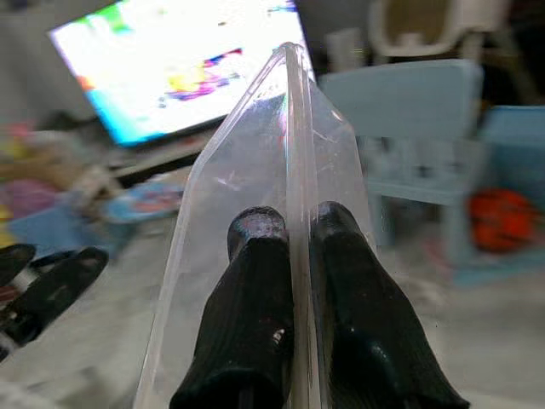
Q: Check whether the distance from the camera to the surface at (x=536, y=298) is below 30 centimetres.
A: Nope.
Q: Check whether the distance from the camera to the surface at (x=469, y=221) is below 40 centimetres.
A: Nope.
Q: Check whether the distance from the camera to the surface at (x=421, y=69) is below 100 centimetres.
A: Yep.
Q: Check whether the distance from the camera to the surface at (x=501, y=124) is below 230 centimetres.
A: Yep.
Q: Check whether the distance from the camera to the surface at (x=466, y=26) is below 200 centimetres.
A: Yep.
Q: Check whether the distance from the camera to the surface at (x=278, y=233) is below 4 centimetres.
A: Nope.
